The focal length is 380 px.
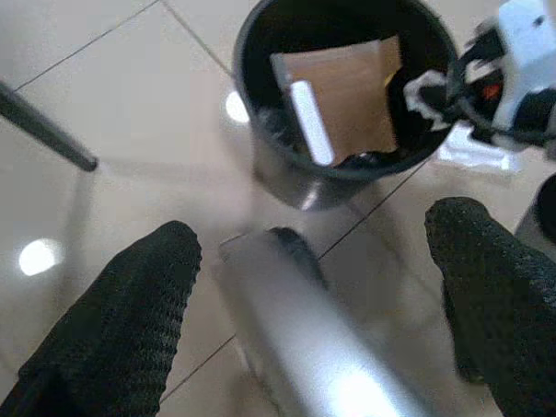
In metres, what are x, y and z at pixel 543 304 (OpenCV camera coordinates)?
(0.044, 0.016, 0.061)

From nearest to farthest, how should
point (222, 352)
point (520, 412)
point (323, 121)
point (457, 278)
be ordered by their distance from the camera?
point (520, 412), point (457, 278), point (323, 121), point (222, 352)

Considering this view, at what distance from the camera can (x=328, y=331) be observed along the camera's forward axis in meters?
0.198

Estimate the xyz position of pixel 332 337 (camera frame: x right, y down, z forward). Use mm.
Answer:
(29, 67, 194)

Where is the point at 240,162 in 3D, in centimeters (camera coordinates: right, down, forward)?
(-6.5, -8.0, 65.4)

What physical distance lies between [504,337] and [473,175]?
0.695 m

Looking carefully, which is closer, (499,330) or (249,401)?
(499,330)

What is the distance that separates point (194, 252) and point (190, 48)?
68.0cm

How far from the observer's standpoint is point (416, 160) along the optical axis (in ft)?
1.252

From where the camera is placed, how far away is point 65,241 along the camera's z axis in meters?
0.602

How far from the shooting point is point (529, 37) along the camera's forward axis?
0.925ft

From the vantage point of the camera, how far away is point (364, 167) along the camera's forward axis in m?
0.526

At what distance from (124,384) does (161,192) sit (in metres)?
0.596

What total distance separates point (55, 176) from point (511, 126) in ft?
2.120

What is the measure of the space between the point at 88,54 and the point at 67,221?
30.4 cm

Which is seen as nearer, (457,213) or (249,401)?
(457,213)

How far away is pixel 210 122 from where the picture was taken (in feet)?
2.181

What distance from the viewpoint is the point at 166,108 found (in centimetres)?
66.2

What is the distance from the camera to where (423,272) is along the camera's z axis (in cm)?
63.8

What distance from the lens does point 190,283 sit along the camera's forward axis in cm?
9.7

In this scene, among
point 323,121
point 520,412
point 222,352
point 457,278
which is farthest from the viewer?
point 222,352

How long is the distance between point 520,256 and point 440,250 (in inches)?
1.06
